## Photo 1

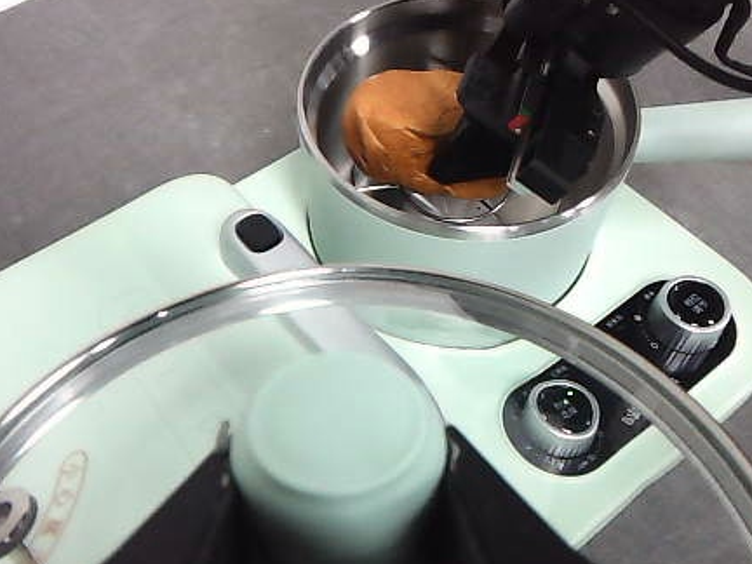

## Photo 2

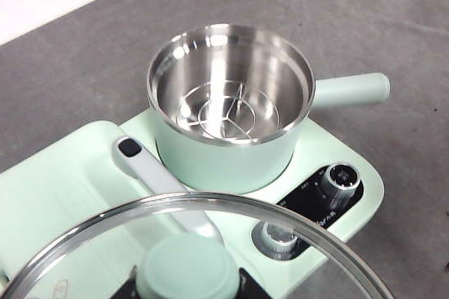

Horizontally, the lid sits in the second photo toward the right.
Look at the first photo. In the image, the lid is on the left.
